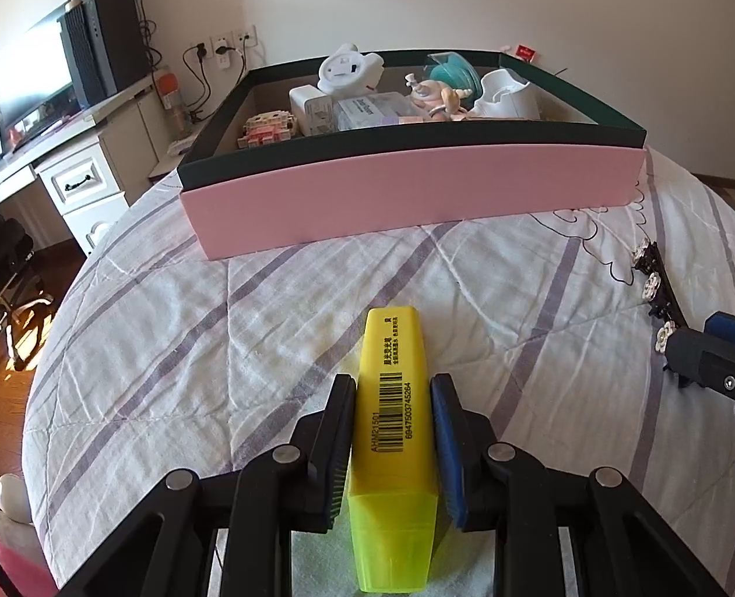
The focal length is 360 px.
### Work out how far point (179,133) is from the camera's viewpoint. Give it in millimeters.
around 1088 mm

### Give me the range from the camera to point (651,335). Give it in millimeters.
around 127 mm

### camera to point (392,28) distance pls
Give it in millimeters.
around 1023 mm

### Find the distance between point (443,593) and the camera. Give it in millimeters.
around 77 mm

